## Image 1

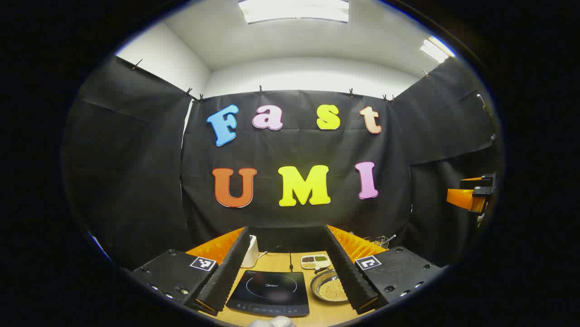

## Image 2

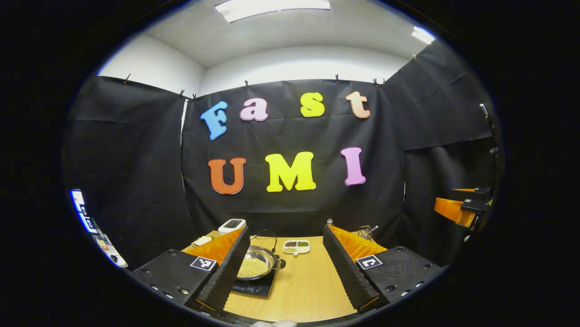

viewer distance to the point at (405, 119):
0.818 metres
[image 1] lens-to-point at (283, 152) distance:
0.984 metres
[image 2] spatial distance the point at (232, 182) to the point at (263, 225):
0.435 metres
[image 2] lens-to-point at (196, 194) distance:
1.004 metres
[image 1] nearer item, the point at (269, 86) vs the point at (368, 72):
The point at (269, 86)
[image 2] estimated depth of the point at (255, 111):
1.045 metres
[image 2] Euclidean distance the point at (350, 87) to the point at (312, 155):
0.782 metres
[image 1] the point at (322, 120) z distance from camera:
1.029 metres
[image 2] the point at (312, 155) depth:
1.019 metres
